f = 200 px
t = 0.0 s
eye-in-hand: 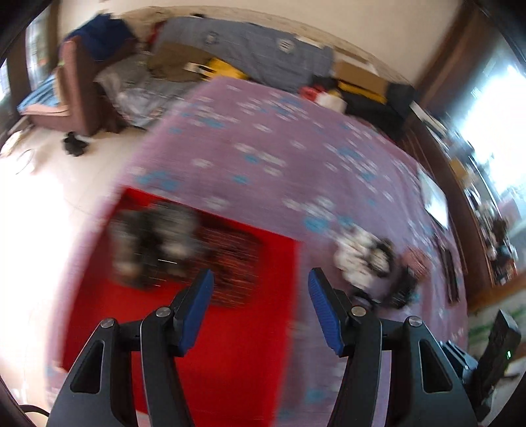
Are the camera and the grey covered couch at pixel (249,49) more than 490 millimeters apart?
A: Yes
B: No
A

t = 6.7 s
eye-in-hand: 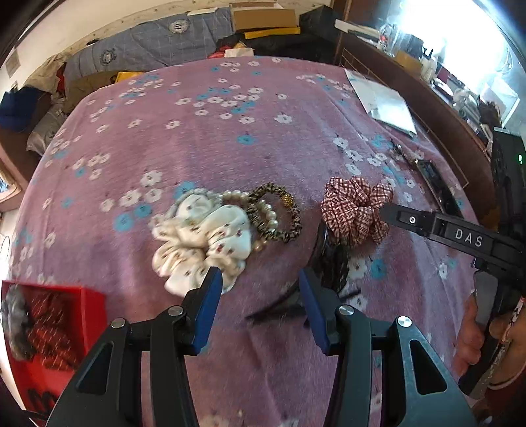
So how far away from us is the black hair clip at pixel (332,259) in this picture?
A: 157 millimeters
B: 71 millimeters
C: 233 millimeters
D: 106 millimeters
A

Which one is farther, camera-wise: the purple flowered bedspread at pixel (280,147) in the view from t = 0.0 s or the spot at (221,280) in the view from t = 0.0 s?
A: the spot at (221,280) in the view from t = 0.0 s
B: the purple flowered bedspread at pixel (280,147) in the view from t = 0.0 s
B

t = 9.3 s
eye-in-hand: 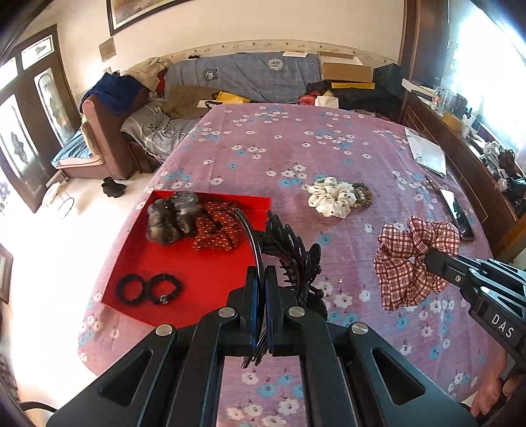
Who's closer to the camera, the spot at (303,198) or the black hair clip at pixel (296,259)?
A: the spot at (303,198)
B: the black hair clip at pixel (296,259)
B

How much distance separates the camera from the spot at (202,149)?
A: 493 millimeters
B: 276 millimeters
A

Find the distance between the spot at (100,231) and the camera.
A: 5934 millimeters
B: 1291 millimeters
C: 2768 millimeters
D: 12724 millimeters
B

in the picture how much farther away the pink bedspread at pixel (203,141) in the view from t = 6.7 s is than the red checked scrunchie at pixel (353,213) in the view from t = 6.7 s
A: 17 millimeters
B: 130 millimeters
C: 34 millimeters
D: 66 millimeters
D

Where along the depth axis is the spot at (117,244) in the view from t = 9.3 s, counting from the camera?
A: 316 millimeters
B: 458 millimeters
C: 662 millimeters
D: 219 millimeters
A

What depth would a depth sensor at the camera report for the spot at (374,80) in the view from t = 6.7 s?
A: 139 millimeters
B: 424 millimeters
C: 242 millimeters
B

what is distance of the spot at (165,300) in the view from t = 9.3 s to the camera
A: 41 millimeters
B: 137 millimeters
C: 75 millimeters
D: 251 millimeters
D

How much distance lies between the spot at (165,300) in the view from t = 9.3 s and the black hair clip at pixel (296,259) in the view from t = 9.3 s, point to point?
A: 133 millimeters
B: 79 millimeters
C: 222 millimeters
C

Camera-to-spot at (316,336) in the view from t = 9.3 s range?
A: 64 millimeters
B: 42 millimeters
A

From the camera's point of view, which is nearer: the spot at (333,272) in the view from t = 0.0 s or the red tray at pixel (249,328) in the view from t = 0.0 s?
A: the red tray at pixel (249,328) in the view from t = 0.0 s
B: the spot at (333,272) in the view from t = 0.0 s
A

